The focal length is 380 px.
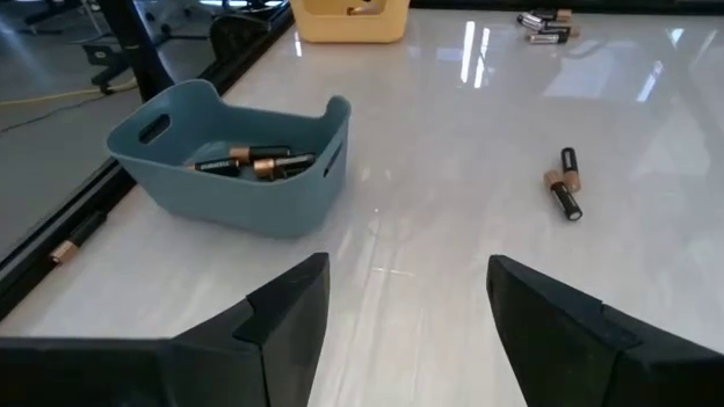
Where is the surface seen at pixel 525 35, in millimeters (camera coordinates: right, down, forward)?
(202, -209, 463)

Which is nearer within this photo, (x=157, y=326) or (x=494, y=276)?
(x=494, y=276)

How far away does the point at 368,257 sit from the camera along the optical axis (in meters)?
0.24

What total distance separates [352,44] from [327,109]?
237 millimetres

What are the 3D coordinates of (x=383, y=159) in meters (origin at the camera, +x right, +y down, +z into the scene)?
(0.018, -0.036, 0.310)

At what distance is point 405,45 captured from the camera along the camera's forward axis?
18.21 inches

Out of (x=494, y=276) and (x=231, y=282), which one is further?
(x=231, y=282)

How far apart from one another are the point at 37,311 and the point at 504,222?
0.30 meters

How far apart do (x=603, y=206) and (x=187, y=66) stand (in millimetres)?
2580

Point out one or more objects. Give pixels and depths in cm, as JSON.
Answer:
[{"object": "blue bin", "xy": [239, 167], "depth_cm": 30.2}]

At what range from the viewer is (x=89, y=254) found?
25.6 centimetres

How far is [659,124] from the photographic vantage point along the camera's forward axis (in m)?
0.32

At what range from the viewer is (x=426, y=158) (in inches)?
12.13

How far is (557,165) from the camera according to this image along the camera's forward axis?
292mm

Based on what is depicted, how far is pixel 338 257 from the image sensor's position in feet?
0.79

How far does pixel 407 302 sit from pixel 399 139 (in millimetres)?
158

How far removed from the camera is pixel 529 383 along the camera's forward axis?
0.266 feet

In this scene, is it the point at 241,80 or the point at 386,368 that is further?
the point at 241,80
